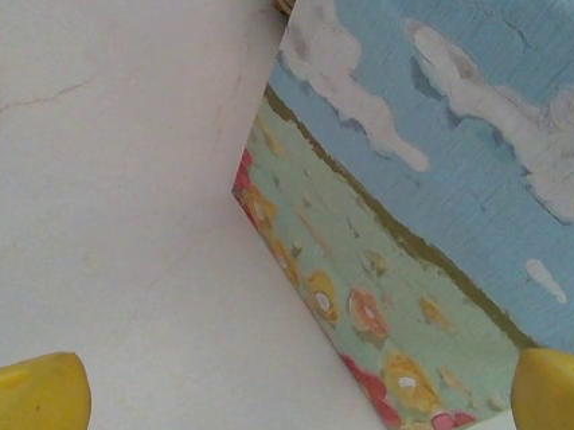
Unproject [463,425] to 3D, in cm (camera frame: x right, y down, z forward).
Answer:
(9.5, 11.3, 29.0)

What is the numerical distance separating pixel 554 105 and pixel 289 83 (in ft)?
0.460

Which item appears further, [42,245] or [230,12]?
[230,12]

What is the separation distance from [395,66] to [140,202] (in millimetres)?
220

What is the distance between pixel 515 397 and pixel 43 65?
40.7 centimetres

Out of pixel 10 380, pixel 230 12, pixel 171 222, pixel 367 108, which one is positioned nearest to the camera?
pixel 10 380

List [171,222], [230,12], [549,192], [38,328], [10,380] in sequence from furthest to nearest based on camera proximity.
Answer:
[230,12] → [171,222] → [38,328] → [549,192] → [10,380]

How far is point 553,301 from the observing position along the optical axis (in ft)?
0.692

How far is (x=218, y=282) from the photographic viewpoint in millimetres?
361

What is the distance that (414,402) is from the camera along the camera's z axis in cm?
31.4

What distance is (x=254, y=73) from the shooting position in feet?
1.517

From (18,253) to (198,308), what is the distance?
11.6cm

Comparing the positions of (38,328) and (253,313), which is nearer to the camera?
(38,328)

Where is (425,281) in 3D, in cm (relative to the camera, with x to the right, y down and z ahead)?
(6.8, 3.2, 26.1)

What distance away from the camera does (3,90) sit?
1.241 feet

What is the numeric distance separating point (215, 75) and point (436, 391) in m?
0.301

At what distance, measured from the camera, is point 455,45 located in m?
0.191

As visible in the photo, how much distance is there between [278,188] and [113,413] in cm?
16.1

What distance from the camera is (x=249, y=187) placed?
14.48 inches

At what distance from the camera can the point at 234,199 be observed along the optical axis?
39.5 centimetres

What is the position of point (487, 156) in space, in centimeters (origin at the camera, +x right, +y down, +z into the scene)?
(7.7, -2.3, 20.2)

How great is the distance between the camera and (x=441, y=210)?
23.2cm

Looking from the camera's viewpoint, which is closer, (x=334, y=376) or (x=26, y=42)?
(x=334, y=376)
